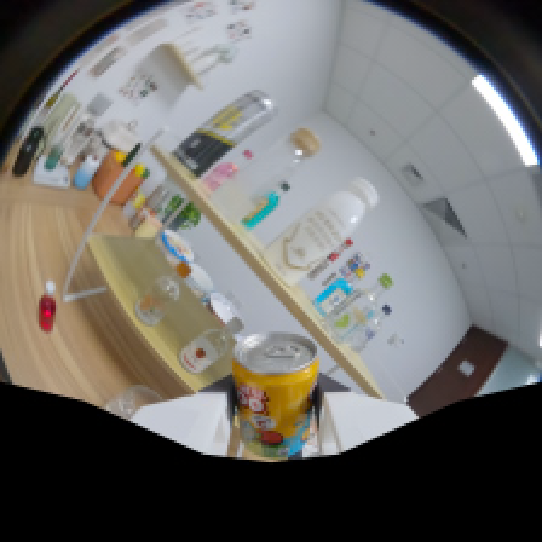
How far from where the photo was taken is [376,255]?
1978 millimetres

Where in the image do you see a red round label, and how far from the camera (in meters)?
(202, 352), 0.231 meters

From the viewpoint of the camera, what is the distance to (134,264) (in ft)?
0.972

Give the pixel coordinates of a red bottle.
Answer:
[47, 313]

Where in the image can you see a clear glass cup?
(136, 400)

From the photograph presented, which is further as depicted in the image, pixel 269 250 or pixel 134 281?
pixel 134 281

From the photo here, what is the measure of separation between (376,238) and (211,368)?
6.902ft

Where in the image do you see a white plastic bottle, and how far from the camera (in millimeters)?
(325,228), 206 millimeters

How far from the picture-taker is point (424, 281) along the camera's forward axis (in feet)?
6.421

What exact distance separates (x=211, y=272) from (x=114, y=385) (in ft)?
6.242

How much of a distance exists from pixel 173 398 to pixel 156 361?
0.287ft

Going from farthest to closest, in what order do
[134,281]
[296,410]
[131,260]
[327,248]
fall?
[131,260] > [134,281] > [327,248] > [296,410]

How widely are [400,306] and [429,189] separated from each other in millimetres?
1288

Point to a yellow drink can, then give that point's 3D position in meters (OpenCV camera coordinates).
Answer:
(274, 390), at (0.002, 0.054, 0.086)

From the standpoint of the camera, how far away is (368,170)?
6.244 feet

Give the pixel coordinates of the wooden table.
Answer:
(37, 248)

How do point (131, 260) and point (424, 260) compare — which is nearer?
point (131, 260)

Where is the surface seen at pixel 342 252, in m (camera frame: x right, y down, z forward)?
(0.702, -0.194, 2.001)

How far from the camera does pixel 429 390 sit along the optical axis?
1873 millimetres

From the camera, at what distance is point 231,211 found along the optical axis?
0.222 m

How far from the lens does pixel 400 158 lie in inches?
61.37

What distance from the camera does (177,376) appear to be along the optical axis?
8.69 inches

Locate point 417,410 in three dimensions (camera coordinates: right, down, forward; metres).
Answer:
(1.933, 1.822, 1.783)
